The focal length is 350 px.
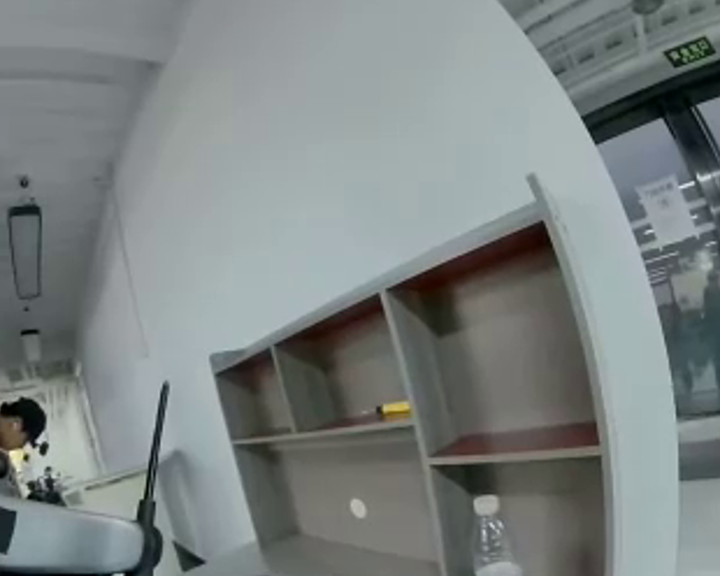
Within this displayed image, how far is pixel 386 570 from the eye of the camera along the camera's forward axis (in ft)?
1.91

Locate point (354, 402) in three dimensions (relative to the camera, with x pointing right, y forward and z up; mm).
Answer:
(-7, 737, -243)

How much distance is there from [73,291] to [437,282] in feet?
12.12

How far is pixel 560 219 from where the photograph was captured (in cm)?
47.3

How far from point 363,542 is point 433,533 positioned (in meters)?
0.21

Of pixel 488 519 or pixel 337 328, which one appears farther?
pixel 337 328

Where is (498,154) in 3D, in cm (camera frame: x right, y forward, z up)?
(22.2, 58.9, 21.8)

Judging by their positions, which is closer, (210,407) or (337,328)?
(337,328)

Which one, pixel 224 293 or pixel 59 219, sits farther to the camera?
pixel 59 219

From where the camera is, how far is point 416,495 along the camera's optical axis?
626 mm

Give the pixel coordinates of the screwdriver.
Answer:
(156, 463)

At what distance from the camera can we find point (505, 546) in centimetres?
36.1

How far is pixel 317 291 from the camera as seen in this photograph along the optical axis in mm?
833

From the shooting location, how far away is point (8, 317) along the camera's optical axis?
2618 mm

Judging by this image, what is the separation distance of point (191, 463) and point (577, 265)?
5.046 feet

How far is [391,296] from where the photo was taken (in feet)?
1.81

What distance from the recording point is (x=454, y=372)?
59.8 cm

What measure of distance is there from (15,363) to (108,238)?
2487mm
